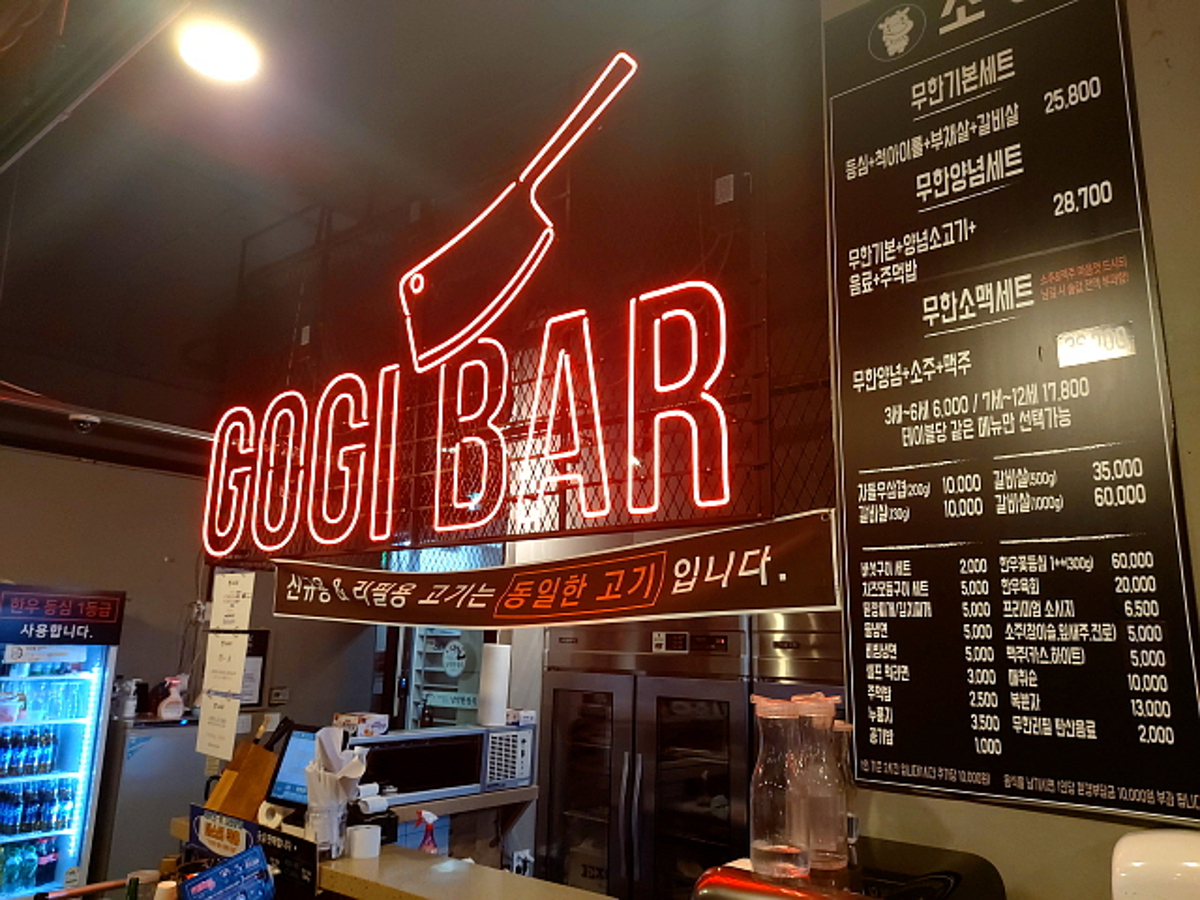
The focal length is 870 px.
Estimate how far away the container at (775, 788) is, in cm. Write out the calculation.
Edge pixels: (775, 698), (780, 879)
Physical span ≈ 28.3 cm
Span in pixels = √((780 - 775)² + (879 - 698)²) = 181 px
Distance from the camera = focal length × physical span / span in pixels = 870 × 28.3 / 181 = 136.0 cm
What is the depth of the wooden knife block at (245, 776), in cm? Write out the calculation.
Edge pixels: (260, 744), (228, 815)
Physical span ≈ 26.5 cm
Span in pixels = √((260 - 228)² + (815 - 744)²) = 78 px
Distance from the camera = focal length × physical span / span in pixels = 870 × 26.5 / 78 = 295.6 cm
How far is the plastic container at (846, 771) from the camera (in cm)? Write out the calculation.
Edge pixels: (841, 719), (851, 844)
Physical span ≈ 22.5 cm
Span in pixels = √((851 - 841)² + (844 - 719)²) = 125 px
Distance from the camera = focal length × physical span / span in pixels = 870 × 22.5 / 125 = 156.6 cm
